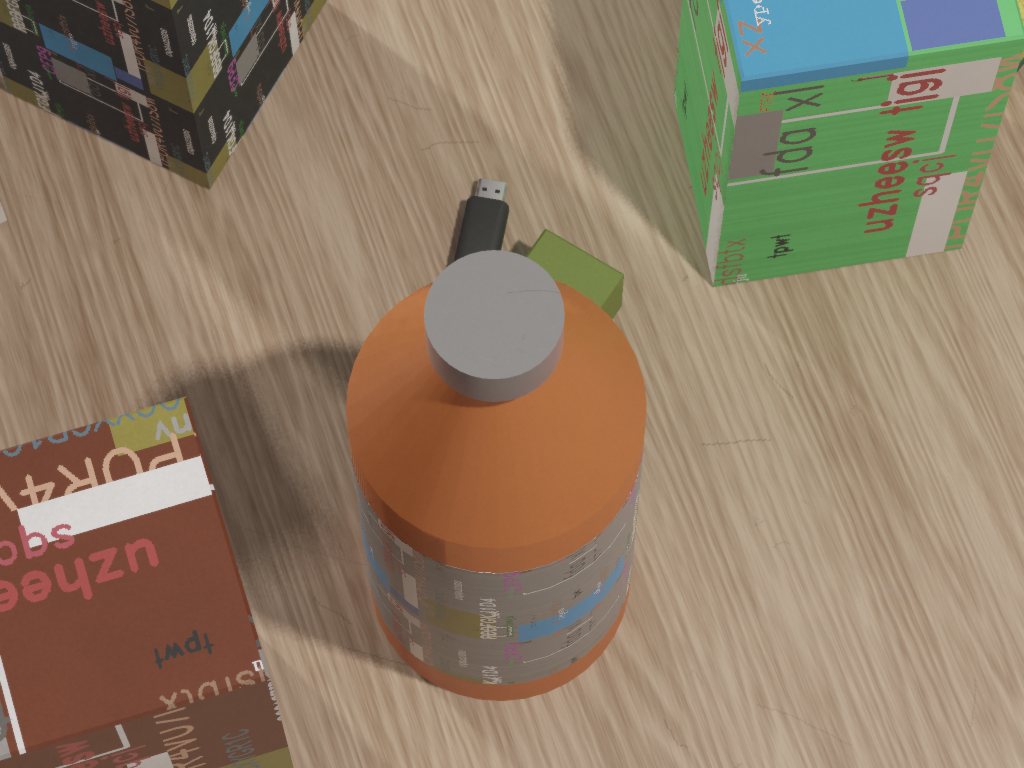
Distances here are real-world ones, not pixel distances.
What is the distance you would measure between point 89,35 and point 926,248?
234 mm

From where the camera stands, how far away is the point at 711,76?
80.0 cm

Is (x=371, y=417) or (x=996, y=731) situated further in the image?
(x=996, y=731)

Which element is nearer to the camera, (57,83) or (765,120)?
(765,120)

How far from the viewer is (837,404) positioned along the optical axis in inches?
33.45

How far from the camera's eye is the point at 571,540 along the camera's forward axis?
2.345 feet

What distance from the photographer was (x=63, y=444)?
0.674m

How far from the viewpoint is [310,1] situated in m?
0.882

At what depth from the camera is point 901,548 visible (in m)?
0.834

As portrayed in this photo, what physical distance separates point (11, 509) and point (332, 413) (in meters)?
0.191

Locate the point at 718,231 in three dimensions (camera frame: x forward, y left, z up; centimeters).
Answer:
(83.3, -5.5, 4.0)

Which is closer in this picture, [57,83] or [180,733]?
[180,733]

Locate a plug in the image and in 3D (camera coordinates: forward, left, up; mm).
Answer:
(484, 219), at (861, 8, 45)

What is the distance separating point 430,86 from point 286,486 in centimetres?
12.6

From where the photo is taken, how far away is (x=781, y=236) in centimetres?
83.8

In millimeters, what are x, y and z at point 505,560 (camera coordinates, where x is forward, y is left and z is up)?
(714, 1, -40)

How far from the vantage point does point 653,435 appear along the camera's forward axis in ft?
2.777

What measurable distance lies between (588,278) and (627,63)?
0.266ft
